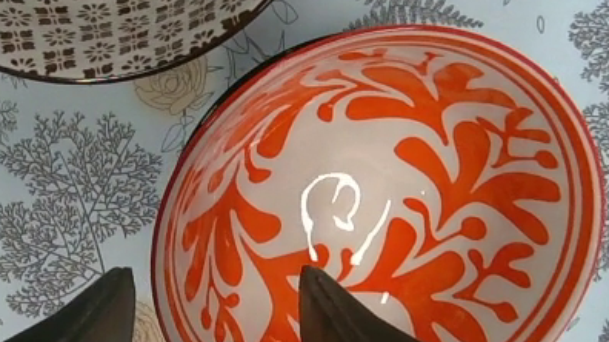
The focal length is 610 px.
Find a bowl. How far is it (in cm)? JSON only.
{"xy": [412, 160], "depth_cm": 18.5}
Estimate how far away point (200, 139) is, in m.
0.13
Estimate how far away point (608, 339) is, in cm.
23.9
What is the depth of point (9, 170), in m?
0.22
